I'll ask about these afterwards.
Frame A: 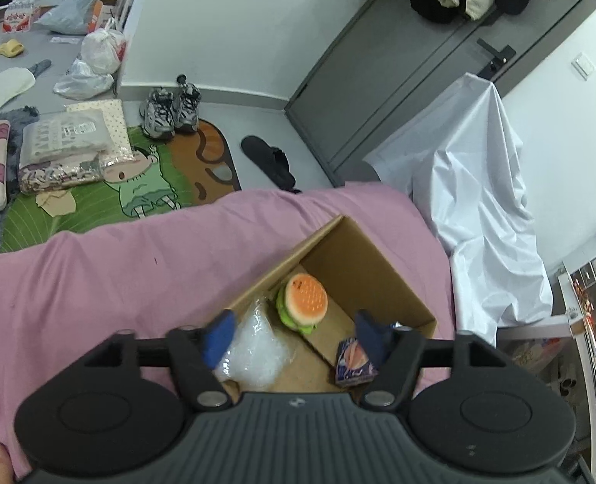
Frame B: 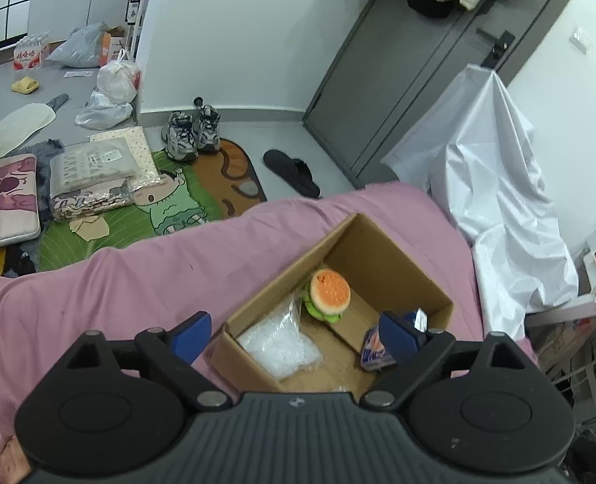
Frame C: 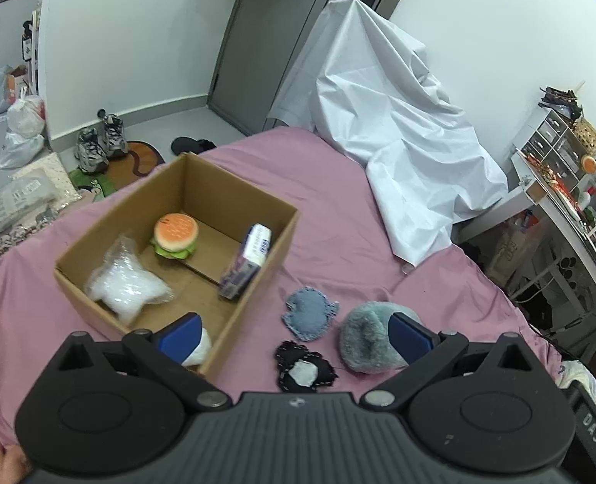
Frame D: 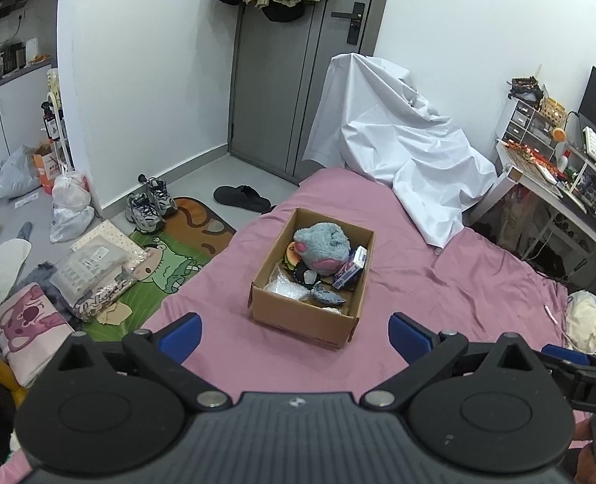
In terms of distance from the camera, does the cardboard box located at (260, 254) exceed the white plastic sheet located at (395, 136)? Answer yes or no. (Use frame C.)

No.

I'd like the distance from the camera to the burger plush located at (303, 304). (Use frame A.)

About 26 cm.

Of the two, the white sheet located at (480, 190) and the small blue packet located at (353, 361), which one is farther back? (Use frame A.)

The white sheet.

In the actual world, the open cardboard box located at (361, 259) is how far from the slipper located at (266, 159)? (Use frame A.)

About 89 cm.

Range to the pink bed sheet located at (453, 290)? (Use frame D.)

About 54 cm.

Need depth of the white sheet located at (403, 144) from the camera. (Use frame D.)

About 87 cm.

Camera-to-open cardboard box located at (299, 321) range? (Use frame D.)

About 40 cm.

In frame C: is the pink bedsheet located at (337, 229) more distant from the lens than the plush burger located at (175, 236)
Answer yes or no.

Yes.

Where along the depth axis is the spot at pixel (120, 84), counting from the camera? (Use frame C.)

About 94 cm.

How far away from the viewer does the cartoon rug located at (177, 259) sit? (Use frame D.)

About 107 cm.

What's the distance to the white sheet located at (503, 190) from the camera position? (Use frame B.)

About 62 cm.

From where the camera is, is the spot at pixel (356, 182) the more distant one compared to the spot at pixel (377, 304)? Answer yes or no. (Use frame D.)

Yes.

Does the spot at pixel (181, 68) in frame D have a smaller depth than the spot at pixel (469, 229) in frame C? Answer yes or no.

No.

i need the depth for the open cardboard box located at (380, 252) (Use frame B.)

About 31 cm.

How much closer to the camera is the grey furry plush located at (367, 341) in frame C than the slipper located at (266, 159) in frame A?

82 cm.

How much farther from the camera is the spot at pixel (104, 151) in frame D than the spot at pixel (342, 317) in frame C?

67 cm.

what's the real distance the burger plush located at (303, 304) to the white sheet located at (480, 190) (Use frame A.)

About 64 cm.

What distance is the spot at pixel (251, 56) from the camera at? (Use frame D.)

About 130 cm.

